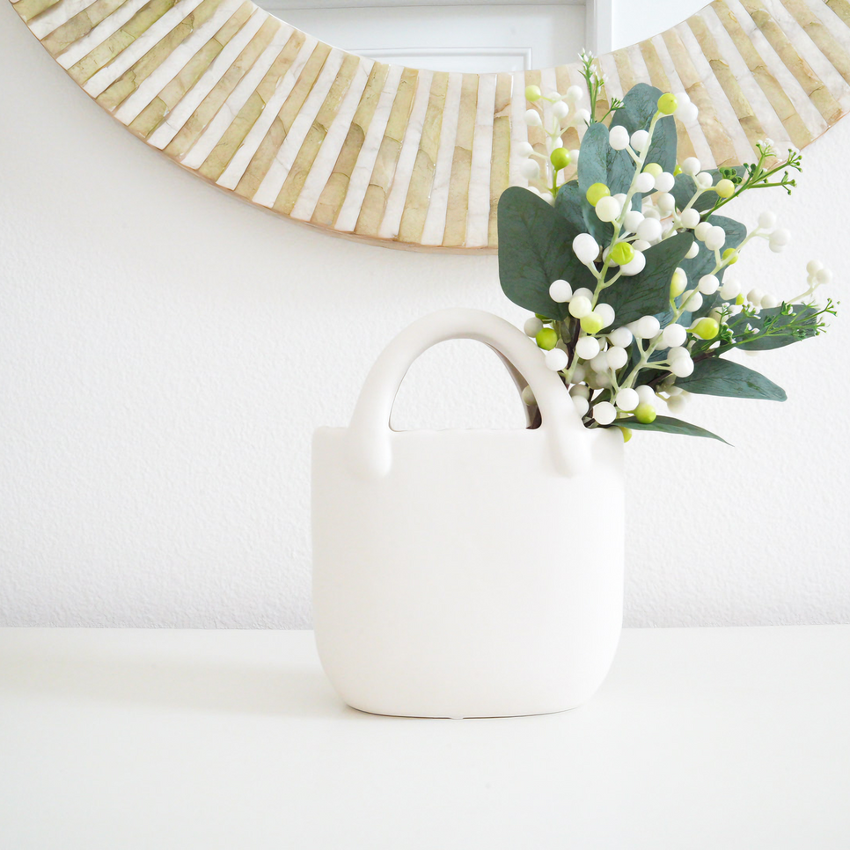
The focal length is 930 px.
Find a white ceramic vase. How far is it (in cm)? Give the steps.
Position in the image: (468, 545)
Opposite edges: (460, 309), (468, 713)
Span in pixels = √((468 - 460)² + (713 - 309)²) = 404 px
Real span ≈ 20.9 cm
Depth = focal length · real span / span in pixels = 930 · 20.9 / 404 = 48.1 cm
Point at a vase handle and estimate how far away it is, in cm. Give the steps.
Position in the image: (504, 346)
Opposite edges: (364, 386), (565, 389)
Span in pixels = √((565 - 364)² + (389 - 386)²) = 201 px
Real span ≈ 10.4 cm
Depth = focal length · real span / span in pixels = 930 · 10.4 / 201 = 48.1 cm
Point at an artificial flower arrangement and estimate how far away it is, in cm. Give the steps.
Position in the image: (643, 262)
Opposite edges: (567, 91), (716, 437)
Span in pixels = √((716 - 567)² + (437 - 91)²) = 377 px
Real span ≈ 20.0 cm
Depth = focal length · real span / span in pixels = 930 · 20.0 / 377 = 49.3 cm
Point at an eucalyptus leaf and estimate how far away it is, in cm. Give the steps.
Position in the image: (536, 252)
Opposite edges: (516, 186), (557, 318)
Span in pixels = √((557 - 516)² + (318 - 186)²) = 138 px
Real span ≈ 7.3 cm
Depth = focal length · real span / span in pixels = 930 · 7.3 / 138 = 49.2 cm
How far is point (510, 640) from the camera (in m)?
0.480
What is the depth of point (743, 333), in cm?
51.2
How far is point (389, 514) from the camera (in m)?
0.481
